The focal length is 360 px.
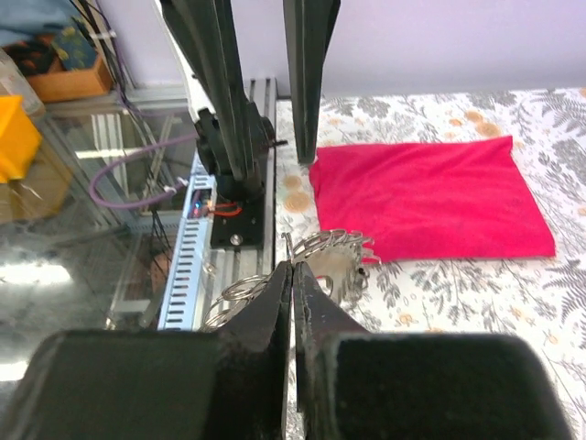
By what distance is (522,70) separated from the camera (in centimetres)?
70.3

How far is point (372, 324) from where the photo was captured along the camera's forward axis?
402mm

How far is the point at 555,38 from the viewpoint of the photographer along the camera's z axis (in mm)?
658

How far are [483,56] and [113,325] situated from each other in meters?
0.769

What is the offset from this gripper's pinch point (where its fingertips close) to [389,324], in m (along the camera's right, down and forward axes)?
(0.105, 0.094, 0.252)

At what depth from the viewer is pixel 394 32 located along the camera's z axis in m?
0.643

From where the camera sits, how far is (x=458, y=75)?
71.1 cm

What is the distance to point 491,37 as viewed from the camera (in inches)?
25.67

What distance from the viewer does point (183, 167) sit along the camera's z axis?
57.2 cm

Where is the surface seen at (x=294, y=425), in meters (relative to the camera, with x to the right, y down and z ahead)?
(0.000, 0.050, 0.088)

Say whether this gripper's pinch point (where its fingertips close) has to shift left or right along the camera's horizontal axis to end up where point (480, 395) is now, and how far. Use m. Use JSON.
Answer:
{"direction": "right", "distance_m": 0.017}

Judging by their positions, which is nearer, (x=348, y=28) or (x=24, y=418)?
(x=24, y=418)

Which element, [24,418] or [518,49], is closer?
[24,418]

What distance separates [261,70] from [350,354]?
74.3 cm

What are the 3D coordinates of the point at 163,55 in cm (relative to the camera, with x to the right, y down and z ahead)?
(-25.0, -31.8, 67.0)

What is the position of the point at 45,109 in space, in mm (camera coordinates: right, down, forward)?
(-476, -217, 672)

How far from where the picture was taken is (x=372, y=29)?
2.094 ft

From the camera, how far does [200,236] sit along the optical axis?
1.593 feet

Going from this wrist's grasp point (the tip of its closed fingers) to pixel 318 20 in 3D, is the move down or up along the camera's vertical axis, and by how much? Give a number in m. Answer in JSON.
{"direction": "up", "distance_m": 0.076}

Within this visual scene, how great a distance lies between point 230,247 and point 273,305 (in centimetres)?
37.6

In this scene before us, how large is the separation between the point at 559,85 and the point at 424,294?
2.026 feet

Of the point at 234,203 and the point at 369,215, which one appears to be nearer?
the point at 369,215

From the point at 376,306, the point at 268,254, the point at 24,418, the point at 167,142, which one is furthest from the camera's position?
the point at 167,142

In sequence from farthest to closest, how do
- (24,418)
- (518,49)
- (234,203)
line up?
(518,49) → (234,203) → (24,418)

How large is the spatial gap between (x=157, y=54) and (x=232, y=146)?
2.202 ft

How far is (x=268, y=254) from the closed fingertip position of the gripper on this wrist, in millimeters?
317

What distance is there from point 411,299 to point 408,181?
179 mm
